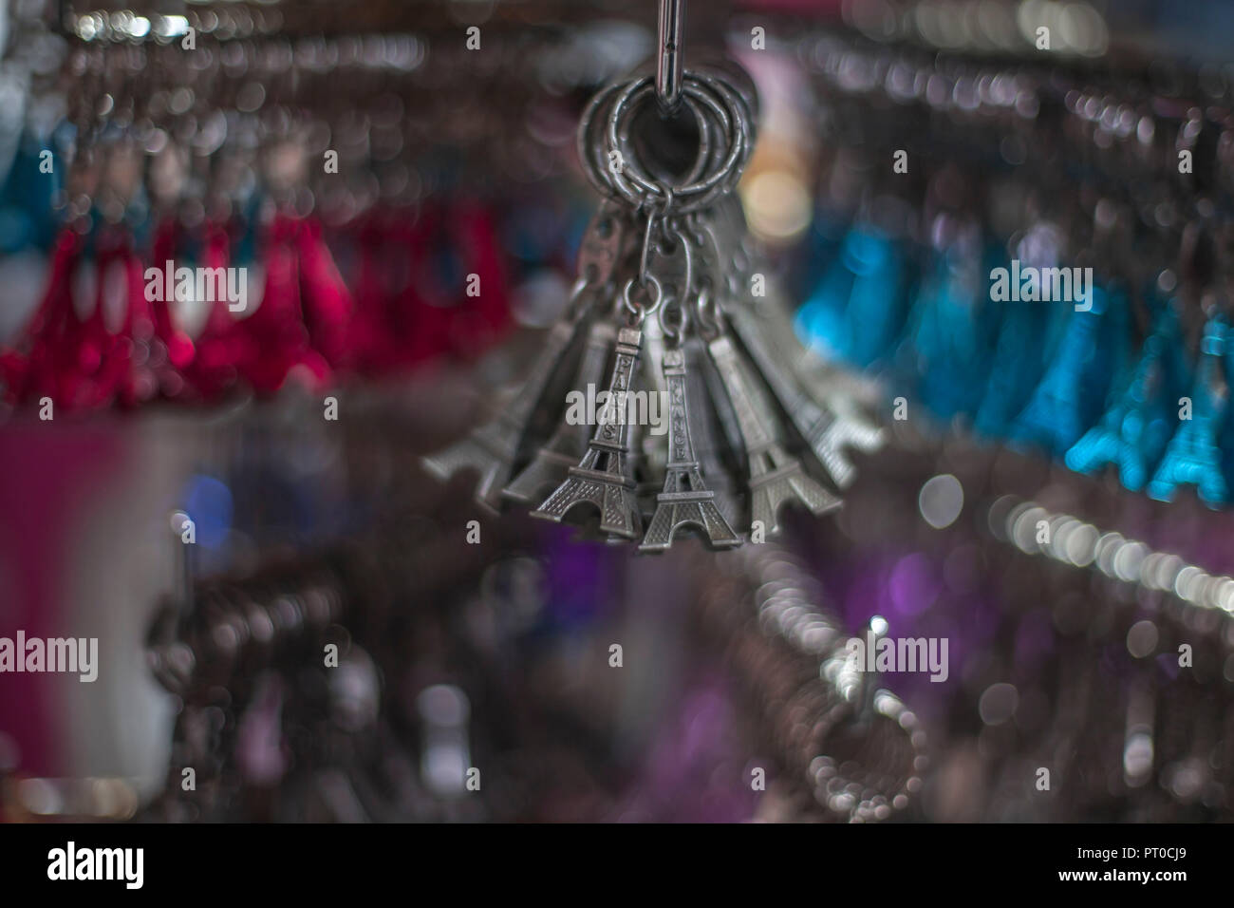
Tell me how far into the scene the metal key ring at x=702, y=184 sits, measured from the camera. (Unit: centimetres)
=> 27.9 centimetres
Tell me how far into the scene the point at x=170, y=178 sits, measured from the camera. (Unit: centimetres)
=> 40.5 centimetres
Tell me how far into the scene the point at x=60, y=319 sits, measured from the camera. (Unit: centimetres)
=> 37.3 centimetres
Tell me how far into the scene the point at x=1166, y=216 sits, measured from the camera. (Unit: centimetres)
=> 33.7 centimetres
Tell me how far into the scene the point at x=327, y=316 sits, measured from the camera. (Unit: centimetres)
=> 40.0 centimetres
